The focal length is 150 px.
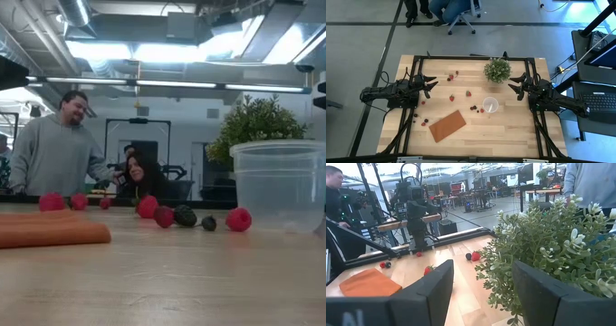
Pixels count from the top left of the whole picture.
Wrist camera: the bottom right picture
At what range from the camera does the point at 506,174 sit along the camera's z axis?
4877mm

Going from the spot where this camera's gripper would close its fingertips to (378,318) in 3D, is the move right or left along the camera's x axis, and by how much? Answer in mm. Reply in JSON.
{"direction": "left", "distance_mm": 33}

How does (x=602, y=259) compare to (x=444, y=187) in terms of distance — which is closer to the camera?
(x=602, y=259)

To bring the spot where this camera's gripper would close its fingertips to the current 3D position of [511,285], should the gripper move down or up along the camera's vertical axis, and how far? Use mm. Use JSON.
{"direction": "down", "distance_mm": 28}

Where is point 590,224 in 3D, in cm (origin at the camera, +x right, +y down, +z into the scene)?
(13.4, -2.2, 16.4)

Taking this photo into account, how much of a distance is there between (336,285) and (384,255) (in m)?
0.207

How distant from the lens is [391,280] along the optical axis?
0.481 meters

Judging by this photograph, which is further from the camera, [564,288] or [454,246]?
[454,246]

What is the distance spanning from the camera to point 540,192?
131.12 inches

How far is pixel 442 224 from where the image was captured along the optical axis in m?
2.505

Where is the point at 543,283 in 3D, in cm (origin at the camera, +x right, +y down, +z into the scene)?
(3.5, 1.9, 7.1)

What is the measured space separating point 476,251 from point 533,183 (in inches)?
160.42

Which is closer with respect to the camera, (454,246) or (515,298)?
(515,298)

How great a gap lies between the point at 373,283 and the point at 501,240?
1.577 feet

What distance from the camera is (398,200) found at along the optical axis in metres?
0.597

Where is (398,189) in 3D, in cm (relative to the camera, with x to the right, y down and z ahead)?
(-29.4, -22.1, 58.8)

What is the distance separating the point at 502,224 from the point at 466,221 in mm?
4657

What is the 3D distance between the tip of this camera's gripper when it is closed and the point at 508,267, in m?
0.065

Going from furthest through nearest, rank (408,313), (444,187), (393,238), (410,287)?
(444,187) → (393,238) → (410,287) → (408,313)

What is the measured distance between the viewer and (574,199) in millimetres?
176

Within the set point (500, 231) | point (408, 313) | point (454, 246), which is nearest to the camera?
point (408, 313)

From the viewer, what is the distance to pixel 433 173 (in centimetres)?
474.2

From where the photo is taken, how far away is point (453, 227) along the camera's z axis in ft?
8.632

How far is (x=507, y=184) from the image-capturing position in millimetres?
4963

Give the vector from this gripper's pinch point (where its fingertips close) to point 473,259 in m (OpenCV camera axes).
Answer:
(-0.003, 0.039, 0.436)

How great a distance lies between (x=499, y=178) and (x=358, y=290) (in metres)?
5.181

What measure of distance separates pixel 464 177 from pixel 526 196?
213.8 cm
